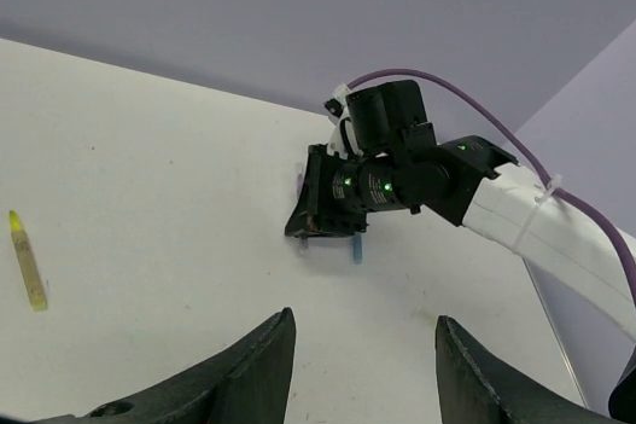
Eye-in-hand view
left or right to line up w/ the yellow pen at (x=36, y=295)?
left
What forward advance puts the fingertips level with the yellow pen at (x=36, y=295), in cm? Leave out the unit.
16.9
